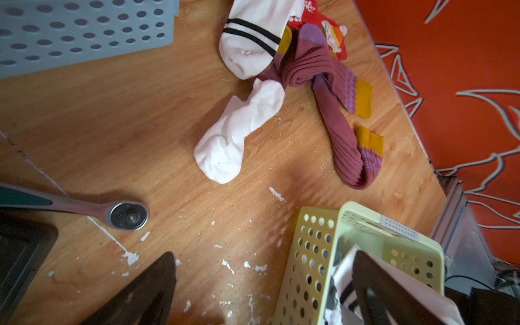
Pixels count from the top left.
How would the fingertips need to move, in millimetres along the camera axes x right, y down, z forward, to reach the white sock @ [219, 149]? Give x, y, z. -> (-49, -58, 110)
